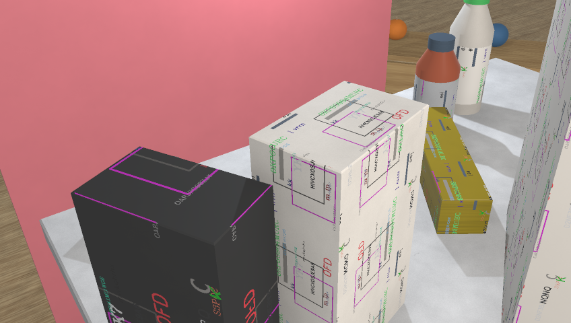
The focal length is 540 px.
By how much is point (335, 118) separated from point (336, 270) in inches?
3.55

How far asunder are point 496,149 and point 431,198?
0.157 metres

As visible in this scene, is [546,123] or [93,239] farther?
[546,123]

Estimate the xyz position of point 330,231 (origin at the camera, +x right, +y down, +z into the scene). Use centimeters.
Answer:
(2.5, 3.9, 30.6)

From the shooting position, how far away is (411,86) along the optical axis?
5.097 feet

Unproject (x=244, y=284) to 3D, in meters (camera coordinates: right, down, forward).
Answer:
(-0.023, 0.069, 0.305)

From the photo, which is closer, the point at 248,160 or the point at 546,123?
the point at 546,123

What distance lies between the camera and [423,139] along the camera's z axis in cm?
35.5

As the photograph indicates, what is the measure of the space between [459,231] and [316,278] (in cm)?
22.3

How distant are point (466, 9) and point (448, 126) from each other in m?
0.158

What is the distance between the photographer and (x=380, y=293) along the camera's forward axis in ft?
1.266

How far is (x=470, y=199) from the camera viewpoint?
486 millimetres

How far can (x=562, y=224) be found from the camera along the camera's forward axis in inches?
11.94

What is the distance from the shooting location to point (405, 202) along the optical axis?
36.7cm

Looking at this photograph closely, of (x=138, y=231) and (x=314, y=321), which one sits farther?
(x=314, y=321)

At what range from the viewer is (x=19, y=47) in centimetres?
70.1

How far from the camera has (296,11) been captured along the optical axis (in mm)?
924
